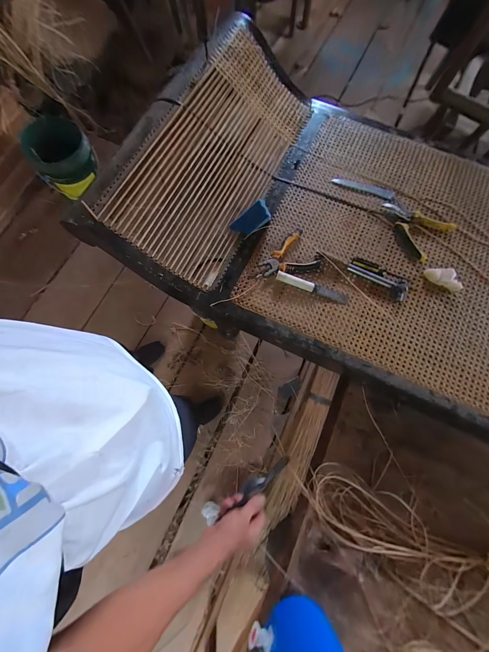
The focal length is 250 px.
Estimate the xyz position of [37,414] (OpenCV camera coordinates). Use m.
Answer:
(-0.188, 0.080, 0.231)

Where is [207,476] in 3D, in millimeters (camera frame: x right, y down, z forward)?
(-174, 698, 1183)

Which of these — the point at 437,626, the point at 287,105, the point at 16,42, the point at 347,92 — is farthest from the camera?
the point at 347,92

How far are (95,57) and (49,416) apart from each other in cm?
223.4

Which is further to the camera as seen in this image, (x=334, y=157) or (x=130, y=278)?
(x=130, y=278)

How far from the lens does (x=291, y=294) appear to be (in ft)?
2.07

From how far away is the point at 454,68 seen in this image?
2.905 ft

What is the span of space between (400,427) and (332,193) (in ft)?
2.14

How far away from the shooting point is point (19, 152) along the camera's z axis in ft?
4.43

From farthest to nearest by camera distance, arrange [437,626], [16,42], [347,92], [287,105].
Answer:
1. [347,92]
2. [16,42]
3. [287,105]
4. [437,626]

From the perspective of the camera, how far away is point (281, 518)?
109.6 cm

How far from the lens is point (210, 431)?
121.5 cm

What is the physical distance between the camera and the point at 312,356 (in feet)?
2.03

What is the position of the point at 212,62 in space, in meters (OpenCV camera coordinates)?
(-0.083, -0.689, 0.665)

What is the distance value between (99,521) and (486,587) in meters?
0.84

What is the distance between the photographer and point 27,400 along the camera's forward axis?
0.741 ft

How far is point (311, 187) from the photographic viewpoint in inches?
28.43

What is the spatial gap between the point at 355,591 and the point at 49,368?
740 millimetres

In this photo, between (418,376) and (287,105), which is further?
(287,105)

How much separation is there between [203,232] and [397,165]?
595mm

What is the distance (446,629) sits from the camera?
1.839 feet

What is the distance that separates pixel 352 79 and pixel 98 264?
238.8 cm

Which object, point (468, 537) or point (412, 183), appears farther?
point (412, 183)
